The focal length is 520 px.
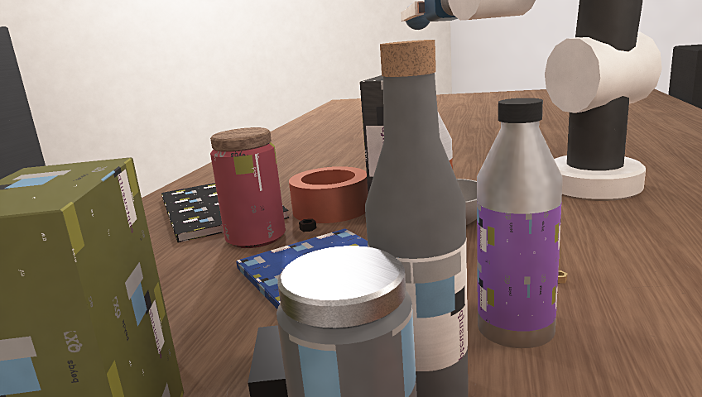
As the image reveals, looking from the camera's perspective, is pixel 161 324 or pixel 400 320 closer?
pixel 400 320

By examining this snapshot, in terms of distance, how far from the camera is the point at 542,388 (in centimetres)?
34.8

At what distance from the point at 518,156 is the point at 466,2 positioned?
1.658 ft

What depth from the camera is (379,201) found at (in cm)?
29.3

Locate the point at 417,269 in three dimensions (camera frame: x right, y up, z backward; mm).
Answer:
(38, -40, -292)

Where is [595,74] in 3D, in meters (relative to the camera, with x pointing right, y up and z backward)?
(0.298, 0.152, -0.628)

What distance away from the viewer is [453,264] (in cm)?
29.7

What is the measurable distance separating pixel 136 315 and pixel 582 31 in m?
0.615

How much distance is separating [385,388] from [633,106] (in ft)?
4.274

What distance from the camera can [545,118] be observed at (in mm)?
1239

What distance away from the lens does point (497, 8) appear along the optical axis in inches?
30.48

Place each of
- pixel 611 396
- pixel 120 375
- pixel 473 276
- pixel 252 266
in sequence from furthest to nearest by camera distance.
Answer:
pixel 252 266
pixel 473 276
pixel 611 396
pixel 120 375

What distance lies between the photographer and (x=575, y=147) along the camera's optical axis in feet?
2.298

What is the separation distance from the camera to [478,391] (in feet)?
1.149

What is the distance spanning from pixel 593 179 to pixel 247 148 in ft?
1.447

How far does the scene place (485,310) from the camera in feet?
1.317

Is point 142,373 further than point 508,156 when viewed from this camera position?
No
